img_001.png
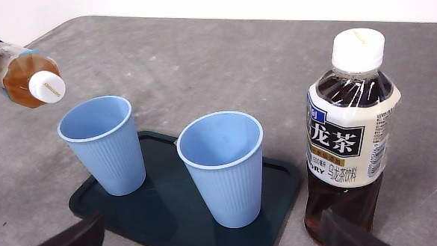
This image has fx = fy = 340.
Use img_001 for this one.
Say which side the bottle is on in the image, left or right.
right
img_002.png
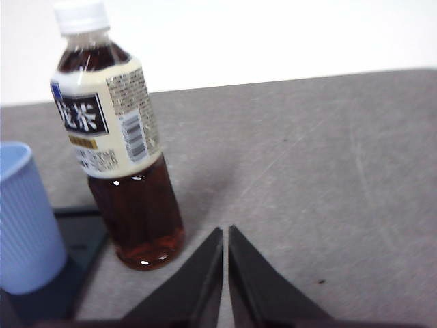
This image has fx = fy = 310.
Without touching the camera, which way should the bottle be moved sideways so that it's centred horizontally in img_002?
right
